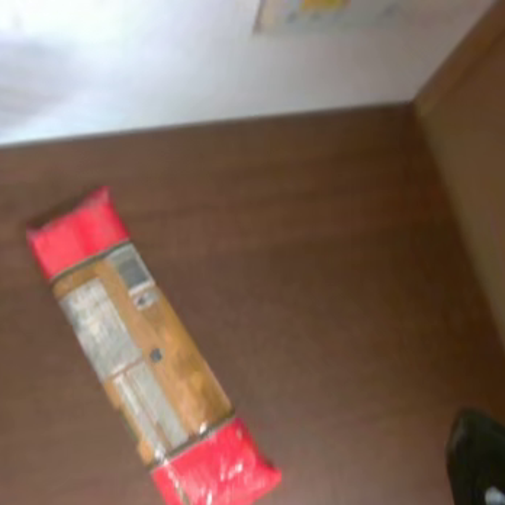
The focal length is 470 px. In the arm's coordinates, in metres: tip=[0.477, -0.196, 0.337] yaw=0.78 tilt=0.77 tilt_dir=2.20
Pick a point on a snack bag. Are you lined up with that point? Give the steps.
Snack bag: at (214, 473)
Spot straight below the gripper: (153, 425)
Offset right in the image ≈ 0.050 m
Offset up in the image ≈ -0.037 m
Image right, in the arm's axes = (cos(yaw), sin(yaw)) = (cos(0.78), sin(0.78)) = (0.711, 0.703)
Image up, in the arm's axes = (-sin(yaw), cos(yaw)) = (-0.703, 0.711)
Move = offset right · image right + offset up · image up = 0.050 · (0.711, 0.703) + (-0.037) · (-0.703, 0.711) = (0.062, 0.009) m
Goal = tip + move = (0.477, -0.196) + (0.062, 0.009) = (0.539, -0.187) m
Distance to move = √(0.062² + 0.009²) = 0.063 m
Lined up (within 0.02 m)? 0.063 ≥ 0.02, so no
